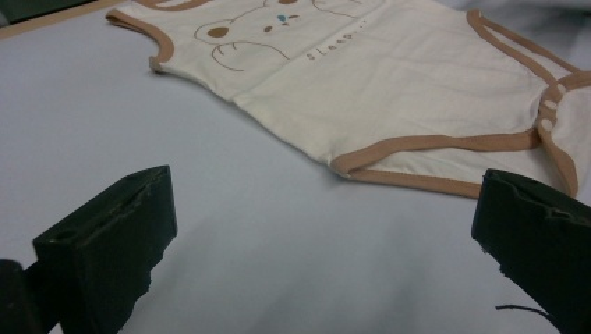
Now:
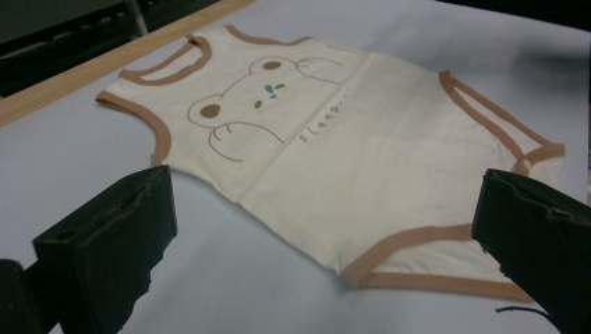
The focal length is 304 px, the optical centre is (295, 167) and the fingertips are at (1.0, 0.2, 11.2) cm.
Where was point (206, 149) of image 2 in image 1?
[208, 59]
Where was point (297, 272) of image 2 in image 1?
[285, 162]
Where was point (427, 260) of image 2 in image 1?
[432, 164]
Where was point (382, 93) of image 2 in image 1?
[401, 26]
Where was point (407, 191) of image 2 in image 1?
[418, 104]
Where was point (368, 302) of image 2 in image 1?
[360, 195]
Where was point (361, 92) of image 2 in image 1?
[378, 24]
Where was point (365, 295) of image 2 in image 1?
[358, 189]
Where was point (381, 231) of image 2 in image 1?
[383, 134]
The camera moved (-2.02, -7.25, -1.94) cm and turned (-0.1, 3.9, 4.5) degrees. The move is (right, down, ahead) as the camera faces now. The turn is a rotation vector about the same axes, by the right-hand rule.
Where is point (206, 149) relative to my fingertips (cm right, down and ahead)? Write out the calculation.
Match in image 1: (208, 59)
Lens distortion: small
Without the rotation = (208, 59) rotated by (0.1, -3.9, -4.5) degrees = (177, 64)
Parallax in y = 64 - 149 = -85 px
Pixels from centre = 64 - 167 = -103 px
Depth = (focal length × move down - pixels from centre × move ahead) / parallax = (304 × (-7.25) - (-103) × (-1.94)) / (-85) = (-2204 - 199.82) / (-85) = -2403.82 / (-85) = 28.3 cm
Right of the camera = (x - centre x) × depth / focal length = (206 - 295) × 28.3 / 304 = -8.3 cm
Down from the camera = (y - centre y) × depth / focal length = (149 - 167) × 28.3 / 304 = -1.7 cm
From the fingertips = (right, down, depth) - fingertips = (-8.3, -1.7, 28.3) - (1.0, 0.2, 11.2) = (-9.3, -1.9, 17.1) cm
Is that point where the fingertips would close? no
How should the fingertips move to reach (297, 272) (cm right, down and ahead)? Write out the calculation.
Match in image 1: (285, 162)
Lens distortion: small
Without the rotation = (285, 162) rotated by (0.1, -3.9, -4.5) degrees = (264, 163)
Parallax in y = 163 - 272 = -109 px
Pixels from centre = 163 - 167 = -4 px
Depth = (focal length × move down - pixels from centre × move ahead) / parallax = (304 × (-7.25) - (-4) × (-1.94)) / (-109) = (-2204 - 7.76) / (-109) = -2211.76 / (-109) = 20.3 cm
Right of the camera = (x - centre x) × depth / focal length = (297 - 295) × 20.3 / 304 = 0.1 cm
Down from the camera = (y - centre y) × depth / focal length = (272 - 167) × 20.3 / 304 = 7.0 cm
From the fingertips = (right, down, depth) - fingertips = (0.1, 7.0, 20.3) - (1.0, 0.2, 11.2) = (-0.9, 6.8, 9.1) cm
Is that point where the fingertips would close? no
